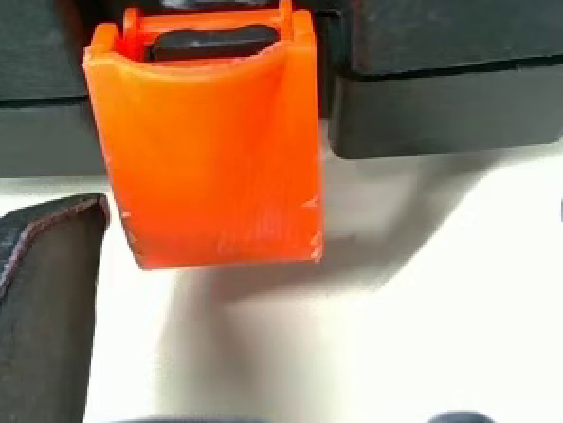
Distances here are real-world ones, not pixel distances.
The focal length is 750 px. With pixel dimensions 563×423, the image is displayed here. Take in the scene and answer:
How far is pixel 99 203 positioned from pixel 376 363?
0.166 feet

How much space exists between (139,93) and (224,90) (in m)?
0.01

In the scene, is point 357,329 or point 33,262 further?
point 357,329

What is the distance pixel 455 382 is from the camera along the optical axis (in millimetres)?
118

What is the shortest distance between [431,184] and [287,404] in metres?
0.05

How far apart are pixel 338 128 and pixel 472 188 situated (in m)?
0.03

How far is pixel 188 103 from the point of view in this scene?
90 mm

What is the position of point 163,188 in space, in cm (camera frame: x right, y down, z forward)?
(-1.5, -0.3, 9.6)

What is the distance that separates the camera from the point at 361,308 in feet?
0.41

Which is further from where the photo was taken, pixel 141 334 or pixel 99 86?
pixel 141 334

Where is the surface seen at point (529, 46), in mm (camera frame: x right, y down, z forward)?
(34, -22, 101)

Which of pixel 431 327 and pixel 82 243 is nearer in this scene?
pixel 82 243

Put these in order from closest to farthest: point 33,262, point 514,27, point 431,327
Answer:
point 33,262, point 514,27, point 431,327

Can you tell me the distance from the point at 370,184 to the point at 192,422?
0.09m

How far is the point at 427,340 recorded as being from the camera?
0.400 ft

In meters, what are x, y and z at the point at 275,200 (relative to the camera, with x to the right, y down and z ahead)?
(-0.001, -0.002, 0.100)

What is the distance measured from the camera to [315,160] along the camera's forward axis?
0.317ft

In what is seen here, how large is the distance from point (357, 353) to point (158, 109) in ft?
0.18

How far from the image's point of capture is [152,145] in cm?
9.3

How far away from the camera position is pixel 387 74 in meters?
0.10

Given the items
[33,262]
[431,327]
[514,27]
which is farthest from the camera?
[431,327]

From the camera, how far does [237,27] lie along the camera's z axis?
97 millimetres

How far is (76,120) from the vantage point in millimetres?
109
